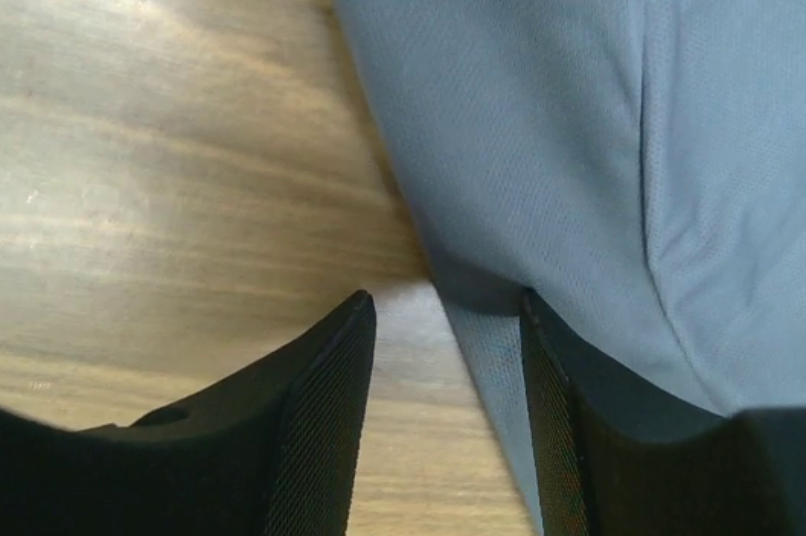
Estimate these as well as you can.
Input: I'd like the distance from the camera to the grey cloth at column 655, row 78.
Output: 0.144 m
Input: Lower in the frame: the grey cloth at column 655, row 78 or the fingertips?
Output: The fingertips
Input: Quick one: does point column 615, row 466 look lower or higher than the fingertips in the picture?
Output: Lower
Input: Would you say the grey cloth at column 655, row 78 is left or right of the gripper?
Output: Right
